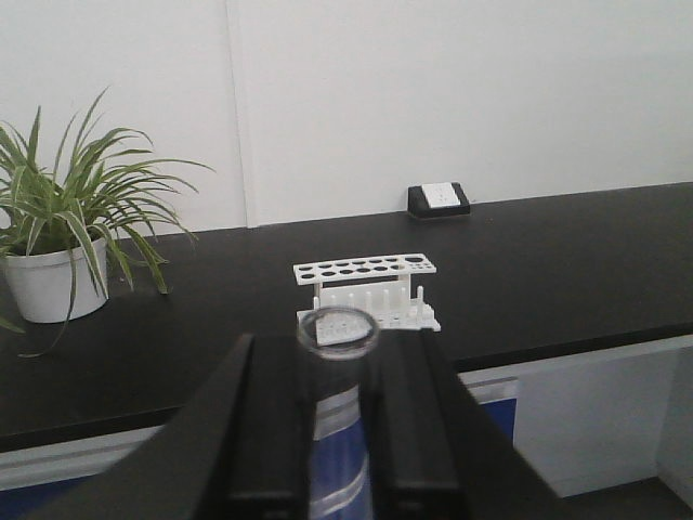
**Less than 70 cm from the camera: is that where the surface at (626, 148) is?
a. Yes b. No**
b.

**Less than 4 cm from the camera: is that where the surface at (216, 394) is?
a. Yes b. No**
b.

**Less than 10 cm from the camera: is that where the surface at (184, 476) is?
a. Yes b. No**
a.

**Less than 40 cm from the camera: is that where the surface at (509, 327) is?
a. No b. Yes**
a.

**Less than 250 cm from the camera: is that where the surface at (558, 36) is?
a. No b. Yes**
b.

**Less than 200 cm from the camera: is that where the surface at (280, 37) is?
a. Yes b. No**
a.

